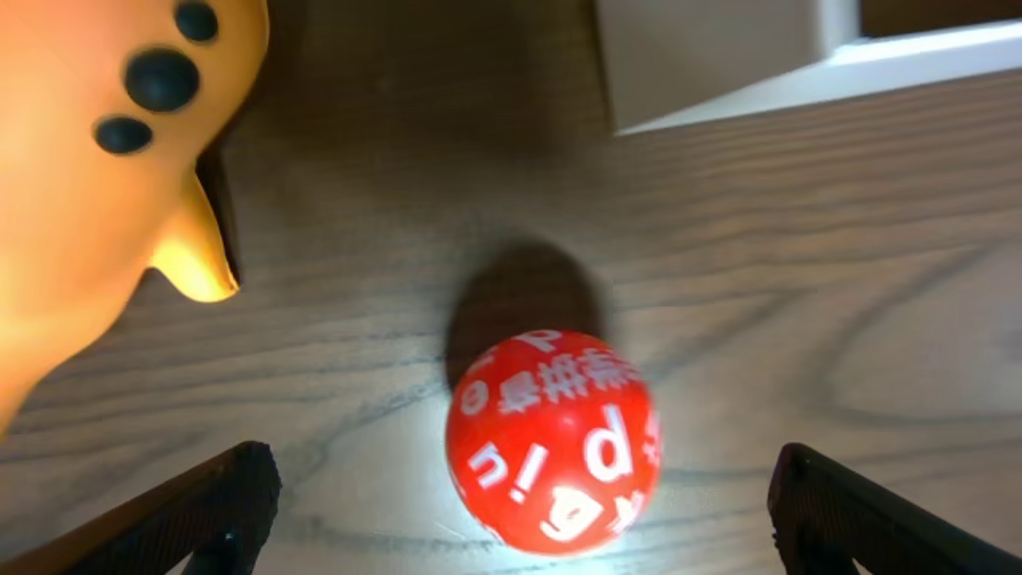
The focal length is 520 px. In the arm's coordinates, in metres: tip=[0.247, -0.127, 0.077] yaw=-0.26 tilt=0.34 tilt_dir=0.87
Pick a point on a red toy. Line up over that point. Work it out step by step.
Red toy: at (551, 420)
Where the gripper would land: (488, 397)
Error right in the image ≈ 0.014 m
Error up in the image ≈ -0.002 m
Image right, in the arm's axes = (cos(yaw), sin(yaw)) = (cos(-0.26), sin(-0.26)) = (0.966, -0.257)
Image up, in the arm's axes = (-sin(yaw), cos(yaw)) = (0.257, 0.966)
Move = error right × image right + error up × image up = 0.014 × (0.966, -0.257) + (-0.002) × (0.257, 0.966) = (0.013, -0.006) m
New position = tip + move = (0.247, -0.127) + (0.013, -0.006) = (0.260, -0.133) m
Length of the move = √(0.013² + (-0.006)²) = 0.014 m
Already lined up (within 0.02 m)? 0.014 < 0.02, so yes
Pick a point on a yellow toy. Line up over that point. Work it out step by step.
Yellow toy: at (130, 71)
Where the gripper would land: (488, 397)
Error right in the image ≈ -0.072 m
Error up in the image ≈ 0.074 m
Image right, in the arm's axes = (cos(yaw), sin(yaw)) = (cos(-0.26), sin(-0.26)) = (0.966, -0.257)
Image up, in the arm's axes = (-sin(yaw), cos(yaw)) = (0.257, 0.966)
Move = error right × image right + error up × image up = -0.072 × (0.966, -0.257) + 0.074 × (0.257, 0.966) = (-0.051, 0.090) m
New position = tip + move = (0.247, -0.127) + (-0.051, 0.090) = (0.196, -0.037) m
Length of the move = √((-0.051)² + 0.090²) = 0.103 m
Already lined up (within 0.02 m)? 0.103 ≥ 0.02, so no
